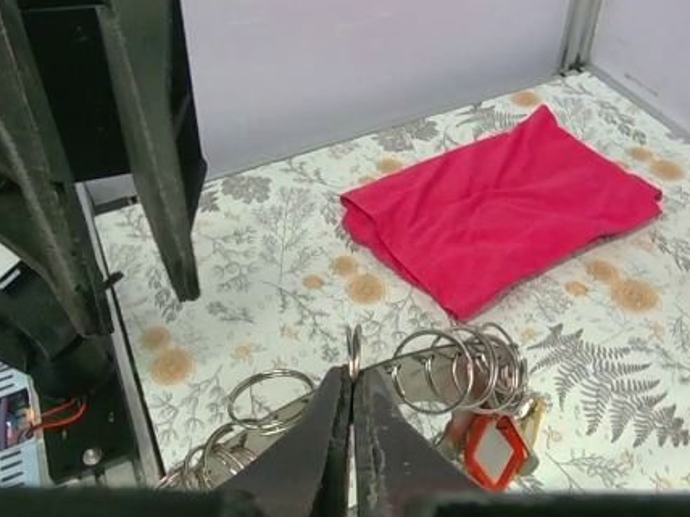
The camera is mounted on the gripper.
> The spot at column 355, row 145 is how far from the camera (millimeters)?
The spot at column 355, row 145 sits about 808 millimeters away.
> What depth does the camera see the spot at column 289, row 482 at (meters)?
The depth is 0.080 meters.
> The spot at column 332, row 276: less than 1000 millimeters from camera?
yep
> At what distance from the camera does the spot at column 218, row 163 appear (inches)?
Depth: 33.2 inches.
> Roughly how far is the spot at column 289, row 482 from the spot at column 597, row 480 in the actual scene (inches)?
18.5 inches
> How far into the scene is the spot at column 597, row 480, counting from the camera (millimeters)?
478 millimeters from the camera.
